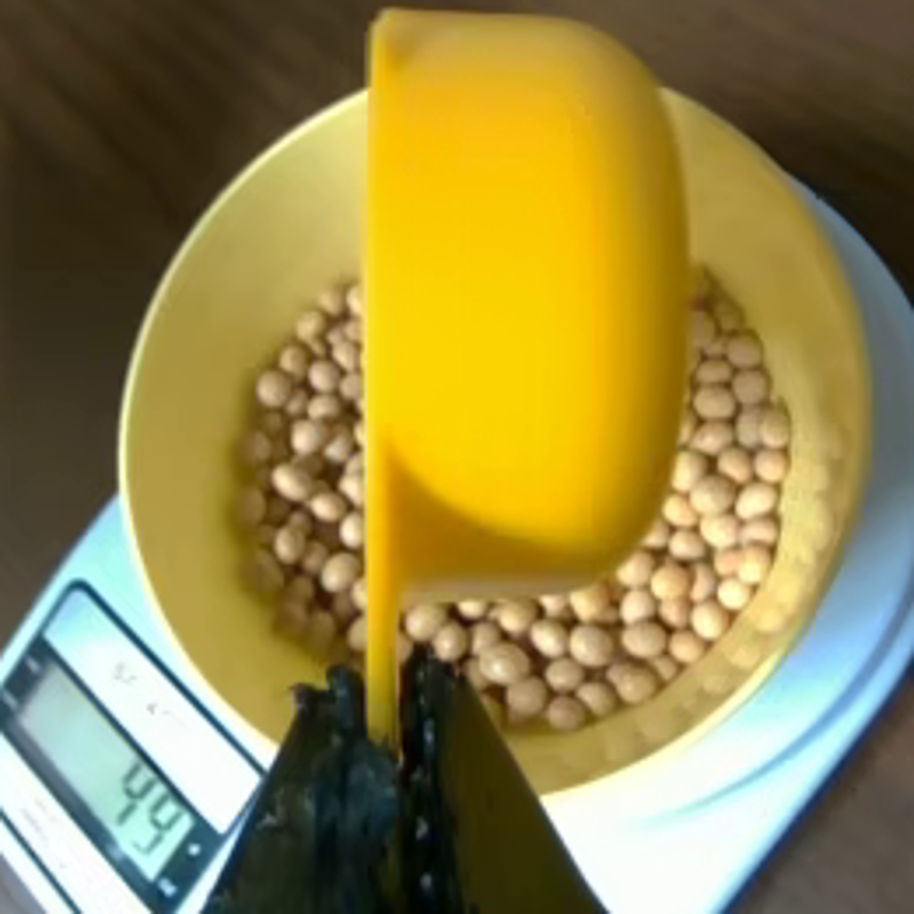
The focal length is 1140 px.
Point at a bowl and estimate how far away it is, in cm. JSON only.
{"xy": [271, 246], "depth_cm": 21.2}
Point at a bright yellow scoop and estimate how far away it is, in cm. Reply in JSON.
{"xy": [527, 204], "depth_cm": 10.0}
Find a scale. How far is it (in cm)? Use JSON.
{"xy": [106, 765], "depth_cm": 25.4}
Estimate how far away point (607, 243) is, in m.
0.100
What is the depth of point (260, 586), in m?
0.203
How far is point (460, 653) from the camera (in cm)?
19.6
